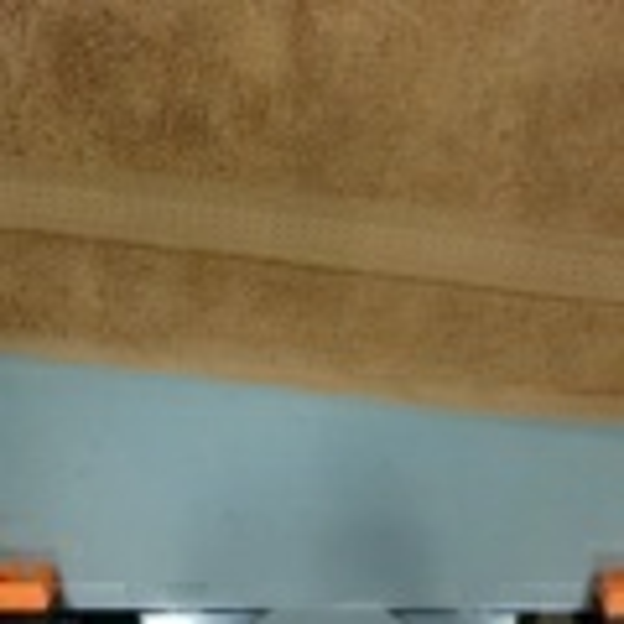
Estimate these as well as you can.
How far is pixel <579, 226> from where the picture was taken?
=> About 31.0 cm.
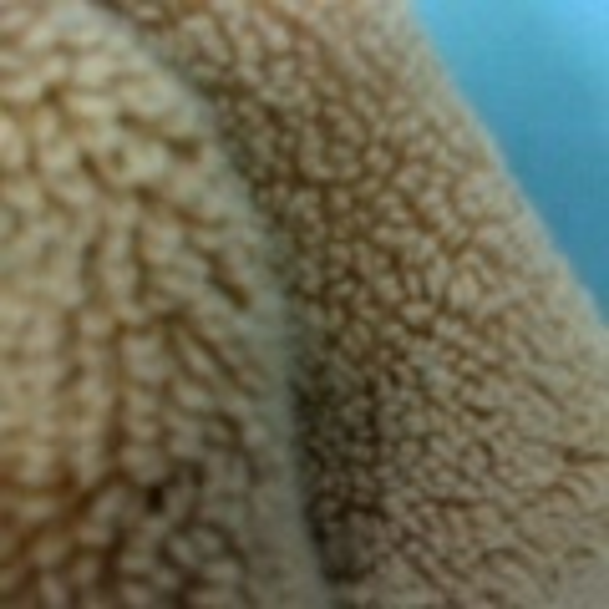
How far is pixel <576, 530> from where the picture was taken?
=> About 6.5 cm.
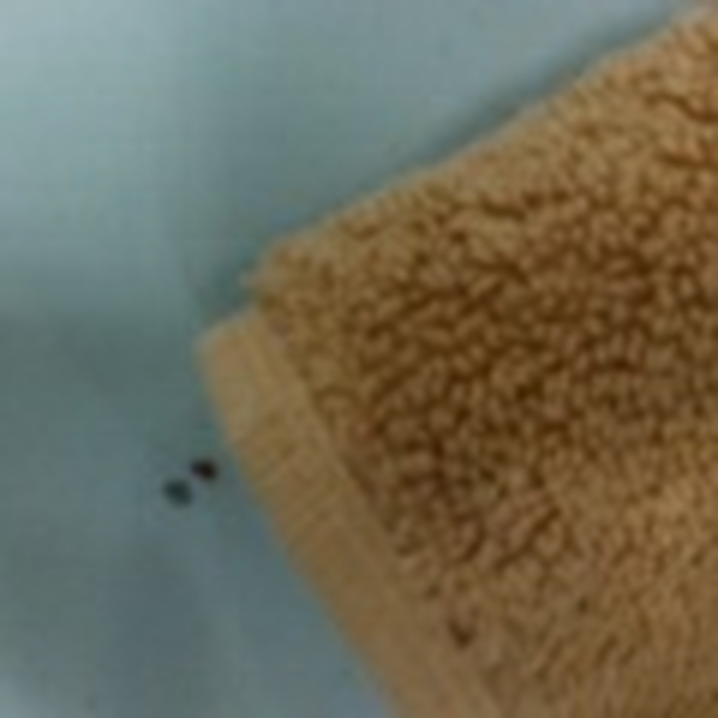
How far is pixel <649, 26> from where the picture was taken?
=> About 8.5 cm.
